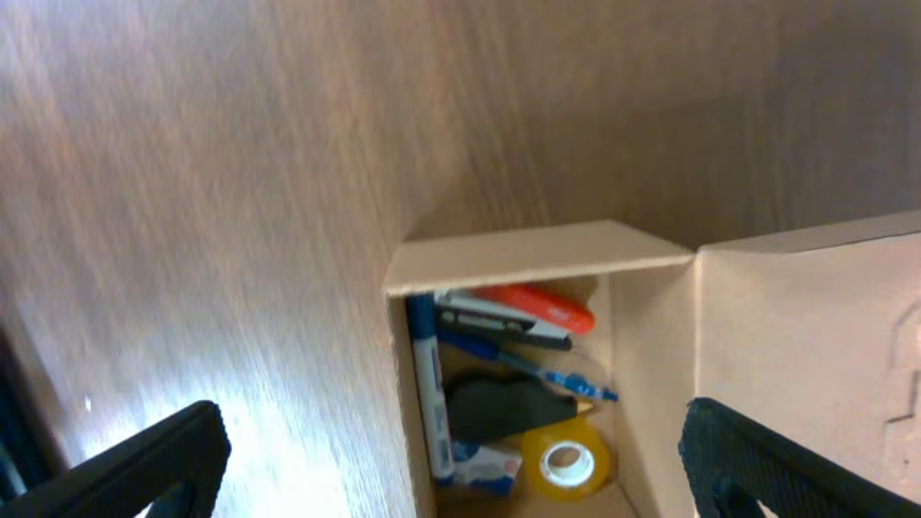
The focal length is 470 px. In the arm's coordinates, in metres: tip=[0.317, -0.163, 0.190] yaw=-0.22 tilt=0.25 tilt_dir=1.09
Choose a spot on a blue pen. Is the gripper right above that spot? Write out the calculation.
Blue pen: pixel (475, 346)
Going straight down, the gripper lands at: (443, 288)
Error right in the picture ≈ 0.022 m
Error up in the picture ≈ -0.064 m
Picture right, in the arm's axes = (cos(yaw), sin(yaw)) = (cos(-0.22), sin(-0.22)) = (0.976, -0.218)
Picture up, in the arm's axes = (-sin(yaw), cos(yaw)) = (0.218, 0.976)
Move = error right × picture right + error up × picture up = 0.022 × (0.976, -0.218) + (-0.064) × (0.218, 0.976) = (0.008, -0.067) m
Goal = tip + move = (0.317, -0.163) + (0.008, -0.067) = (0.325, -0.230) m
Distance to move = √(0.008² + (-0.067)²) = 0.067 m
Lined up (within 0.02 m)? 0.067 ≥ 0.02, so no
